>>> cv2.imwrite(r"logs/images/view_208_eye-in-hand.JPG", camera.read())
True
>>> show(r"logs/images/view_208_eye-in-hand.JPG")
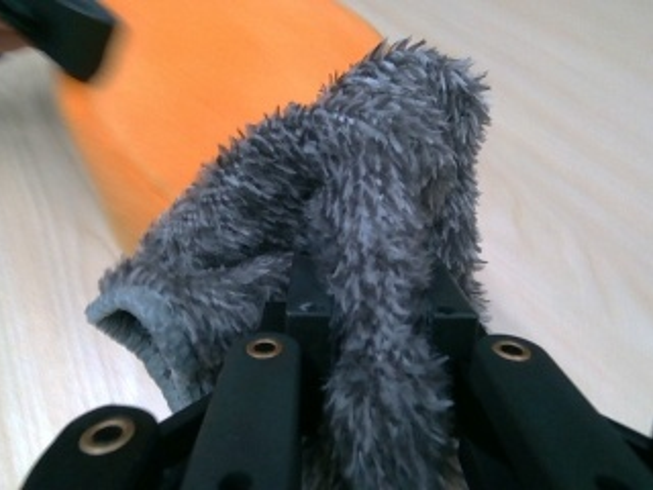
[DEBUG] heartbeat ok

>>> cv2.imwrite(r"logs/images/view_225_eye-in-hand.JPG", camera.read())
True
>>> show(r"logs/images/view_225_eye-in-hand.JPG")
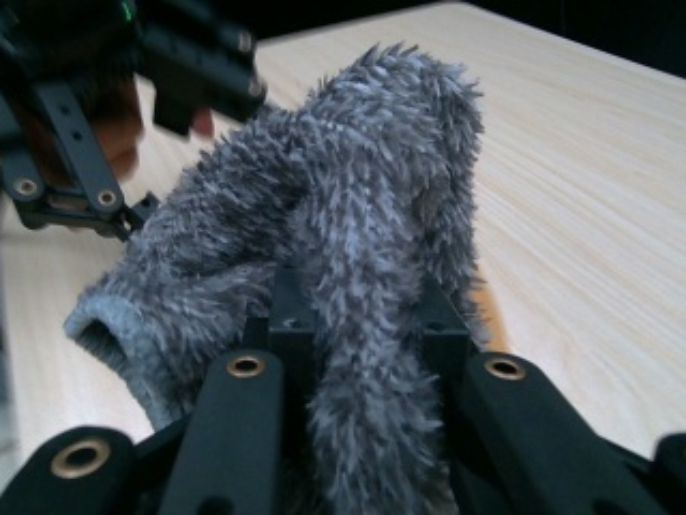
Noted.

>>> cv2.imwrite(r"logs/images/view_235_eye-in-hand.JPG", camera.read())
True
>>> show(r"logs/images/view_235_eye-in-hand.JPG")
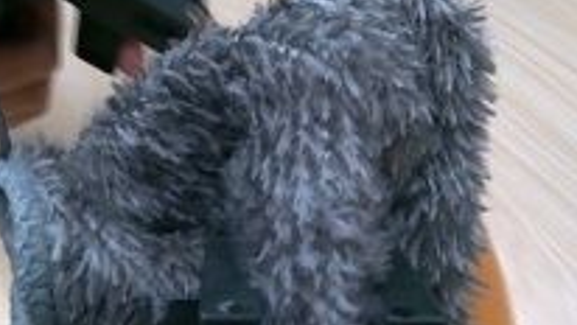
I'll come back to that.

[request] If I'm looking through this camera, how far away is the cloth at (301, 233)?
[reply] 0.080 metres
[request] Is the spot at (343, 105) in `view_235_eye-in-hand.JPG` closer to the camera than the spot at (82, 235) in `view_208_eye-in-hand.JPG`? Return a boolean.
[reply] true
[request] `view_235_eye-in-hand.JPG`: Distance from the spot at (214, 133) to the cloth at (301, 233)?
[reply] 0.022 metres
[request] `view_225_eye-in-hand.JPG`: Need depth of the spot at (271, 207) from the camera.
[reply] 0.095 metres
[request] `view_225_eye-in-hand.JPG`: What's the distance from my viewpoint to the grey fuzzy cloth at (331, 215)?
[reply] 0.084 metres
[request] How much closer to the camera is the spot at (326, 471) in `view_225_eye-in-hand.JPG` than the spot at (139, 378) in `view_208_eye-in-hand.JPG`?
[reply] 0.095 metres
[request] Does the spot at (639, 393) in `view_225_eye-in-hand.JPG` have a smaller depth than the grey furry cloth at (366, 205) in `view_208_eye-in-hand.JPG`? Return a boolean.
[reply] false
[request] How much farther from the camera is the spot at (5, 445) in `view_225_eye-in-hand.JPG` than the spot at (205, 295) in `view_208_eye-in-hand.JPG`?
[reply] 0.196 metres
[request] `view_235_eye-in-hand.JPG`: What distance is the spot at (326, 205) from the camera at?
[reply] 0.081 metres
